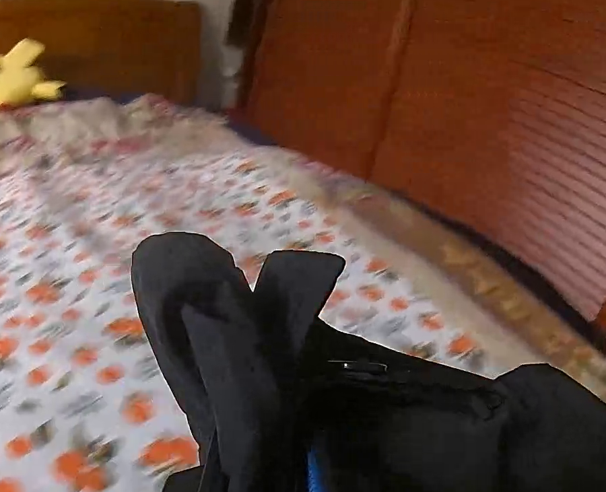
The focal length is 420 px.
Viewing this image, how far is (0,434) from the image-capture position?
0.228 m

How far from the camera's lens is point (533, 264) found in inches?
28.26

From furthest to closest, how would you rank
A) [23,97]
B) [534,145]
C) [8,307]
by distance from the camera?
[23,97] > [534,145] > [8,307]

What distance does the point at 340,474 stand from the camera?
3.28 inches

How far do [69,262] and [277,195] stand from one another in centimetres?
38.5

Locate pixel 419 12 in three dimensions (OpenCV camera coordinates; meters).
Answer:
(0.291, -0.594, 0.886)

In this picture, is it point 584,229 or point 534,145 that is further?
point 534,145

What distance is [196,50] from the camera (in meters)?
1.677

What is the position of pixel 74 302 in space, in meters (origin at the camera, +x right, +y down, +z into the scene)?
(-0.247, 0.052, 0.397)

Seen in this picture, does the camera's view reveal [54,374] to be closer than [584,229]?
Yes

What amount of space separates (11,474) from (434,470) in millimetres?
274

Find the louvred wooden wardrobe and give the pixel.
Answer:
[506,50]

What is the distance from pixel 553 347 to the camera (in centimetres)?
48.2

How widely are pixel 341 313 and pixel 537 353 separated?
0.266 m

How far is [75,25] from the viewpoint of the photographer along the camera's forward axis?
1.323m

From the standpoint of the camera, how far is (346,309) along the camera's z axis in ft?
1.599

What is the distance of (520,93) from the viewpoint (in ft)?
2.328
